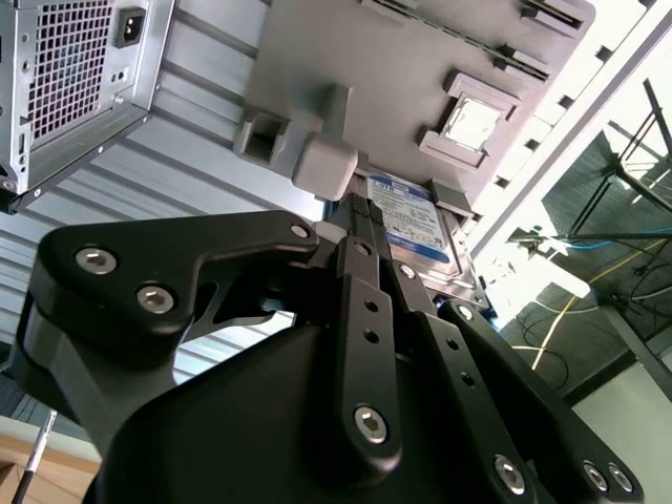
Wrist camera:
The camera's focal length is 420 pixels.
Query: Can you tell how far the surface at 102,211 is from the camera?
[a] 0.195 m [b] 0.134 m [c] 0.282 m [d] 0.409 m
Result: d
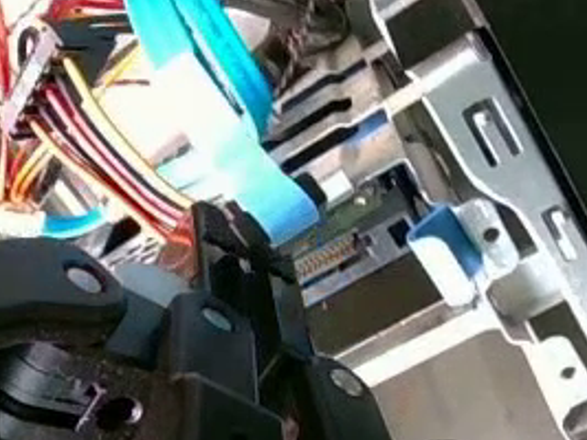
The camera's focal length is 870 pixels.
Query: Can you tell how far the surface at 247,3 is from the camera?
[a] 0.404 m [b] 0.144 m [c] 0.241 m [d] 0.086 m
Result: c
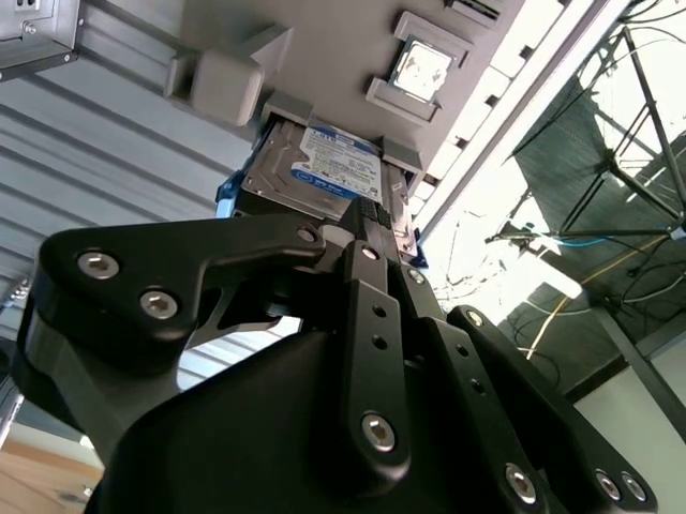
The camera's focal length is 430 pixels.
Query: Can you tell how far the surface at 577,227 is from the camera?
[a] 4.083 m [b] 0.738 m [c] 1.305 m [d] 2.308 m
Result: c
